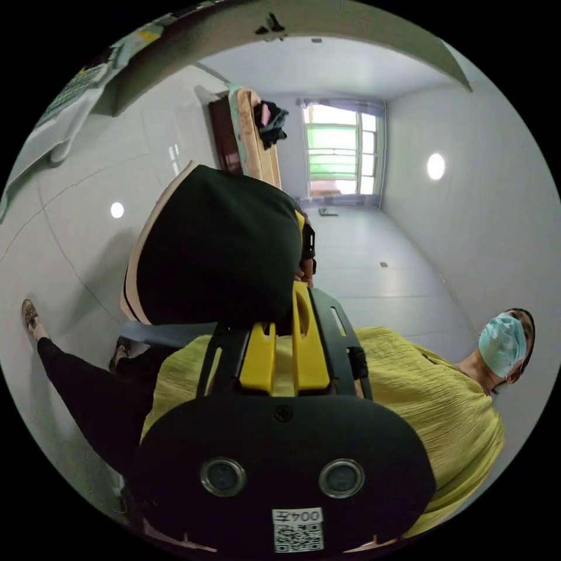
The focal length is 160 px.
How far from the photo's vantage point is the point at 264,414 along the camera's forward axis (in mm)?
45

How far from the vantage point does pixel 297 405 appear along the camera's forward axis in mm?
48

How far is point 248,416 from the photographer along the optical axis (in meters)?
0.044
